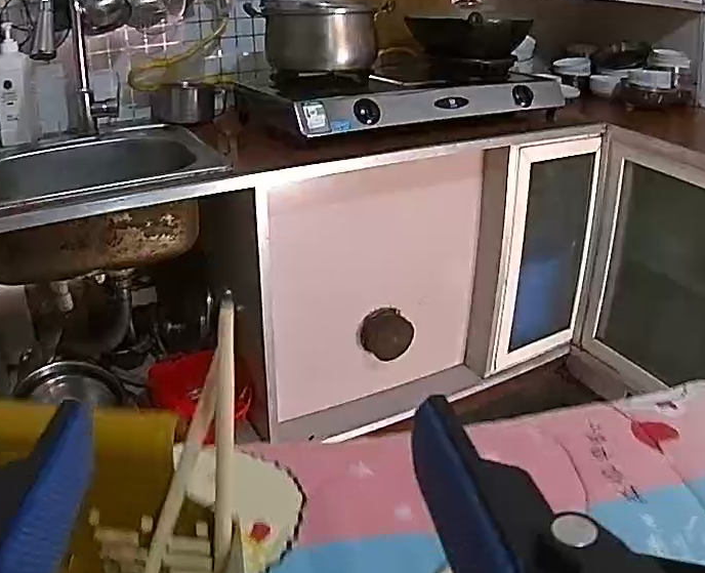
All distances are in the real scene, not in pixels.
As the crow flies, the spot at pixel column 84, row 544 to the spot at pixel column 442, row 344 is 136 cm.
The distance of the spot at pixel column 572, row 377 from the spot at pixel column 120, row 171 is about 136 cm.
The distance from the camera to the spot at pixel column 572, row 377 exceeds that to the spot at pixel column 120, row 171 by 68 cm.
The spot at pixel column 615, row 212 has a depth from the camera of 149 cm.
From where the picture was taken, the spot at pixel column 442, row 344 is about 156 cm away.
The distance from the camera to the spot at pixel column 246, row 318 is 126 cm.
